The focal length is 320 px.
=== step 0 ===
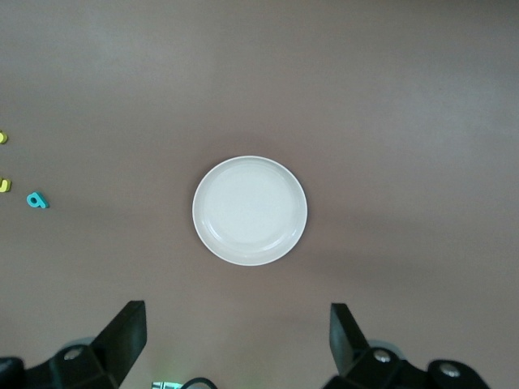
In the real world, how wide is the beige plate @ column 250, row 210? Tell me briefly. Roughly 20.2 centimeters.
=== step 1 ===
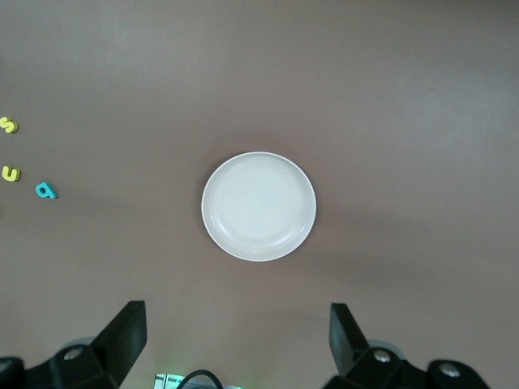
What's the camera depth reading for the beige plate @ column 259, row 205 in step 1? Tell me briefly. Roughly 56.3 centimeters.
